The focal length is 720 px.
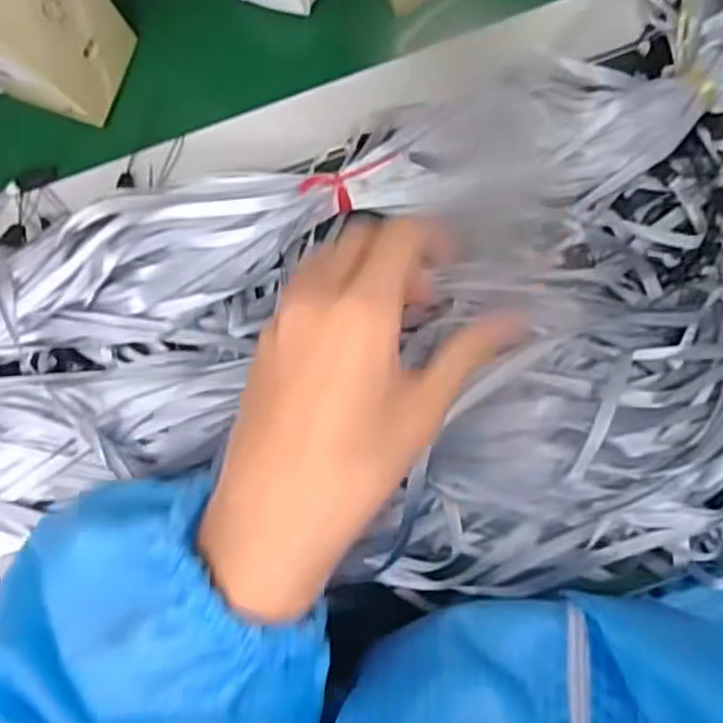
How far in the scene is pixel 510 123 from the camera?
379 mm

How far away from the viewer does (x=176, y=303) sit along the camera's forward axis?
15.05 inches

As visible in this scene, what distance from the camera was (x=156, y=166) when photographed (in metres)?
0.426

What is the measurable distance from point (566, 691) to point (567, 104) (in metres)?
0.281

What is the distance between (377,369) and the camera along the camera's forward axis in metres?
0.258

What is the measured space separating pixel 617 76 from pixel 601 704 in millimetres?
298

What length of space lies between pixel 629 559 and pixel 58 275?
1.131 ft

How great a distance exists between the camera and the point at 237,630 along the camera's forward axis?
256 millimetres

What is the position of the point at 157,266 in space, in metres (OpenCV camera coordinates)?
(-0.110, -0.054, 0.396)

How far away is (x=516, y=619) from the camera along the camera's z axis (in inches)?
13.35

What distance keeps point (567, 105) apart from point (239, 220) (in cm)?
18.7

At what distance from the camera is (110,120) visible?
43.5 cm

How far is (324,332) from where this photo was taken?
0.850 ft

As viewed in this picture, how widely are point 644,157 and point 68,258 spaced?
1.038ft

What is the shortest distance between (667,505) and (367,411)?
0.215 metres

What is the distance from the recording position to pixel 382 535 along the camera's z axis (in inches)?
15.45

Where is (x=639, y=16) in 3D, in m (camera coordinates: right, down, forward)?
(0.163, -0.203, 0.399)

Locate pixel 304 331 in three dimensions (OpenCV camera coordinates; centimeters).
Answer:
(-2.0, -1.2, 26.3)
